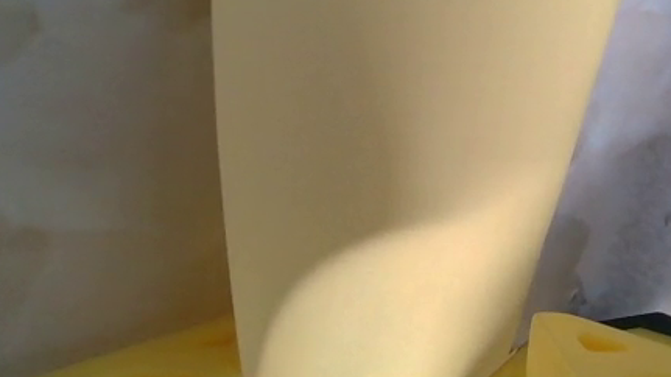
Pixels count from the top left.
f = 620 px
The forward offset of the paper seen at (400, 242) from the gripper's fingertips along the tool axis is 9 millimeters.
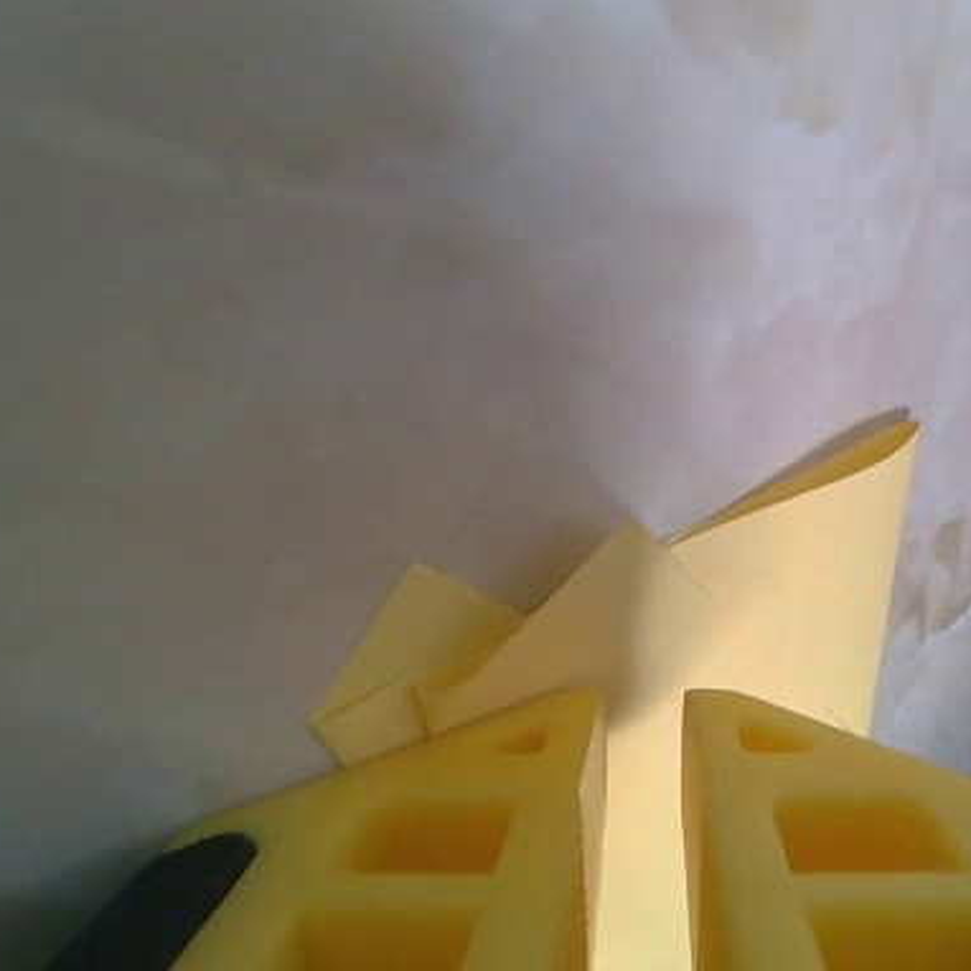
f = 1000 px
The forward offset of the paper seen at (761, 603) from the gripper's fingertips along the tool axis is 19 millimeters.
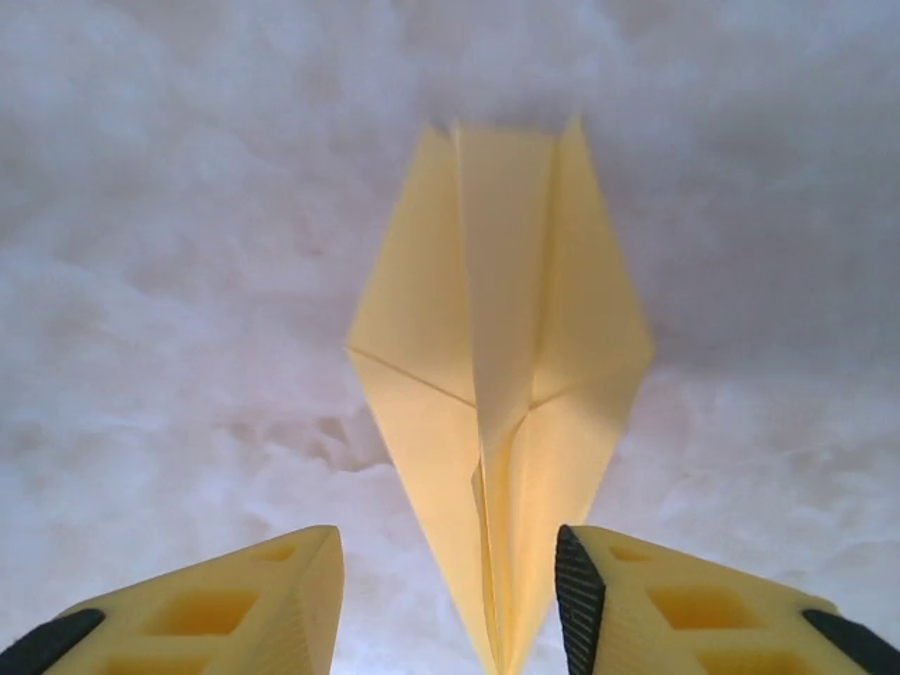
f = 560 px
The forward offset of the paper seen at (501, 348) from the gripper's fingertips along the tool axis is 118 millimeters.
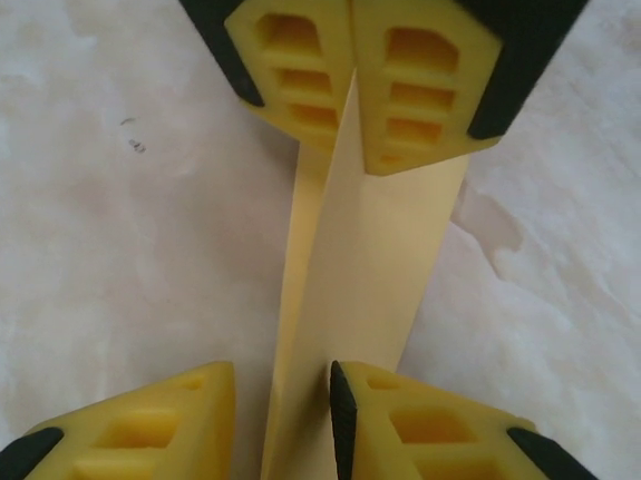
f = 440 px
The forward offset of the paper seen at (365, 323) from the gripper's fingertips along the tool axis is 29 millimeters.
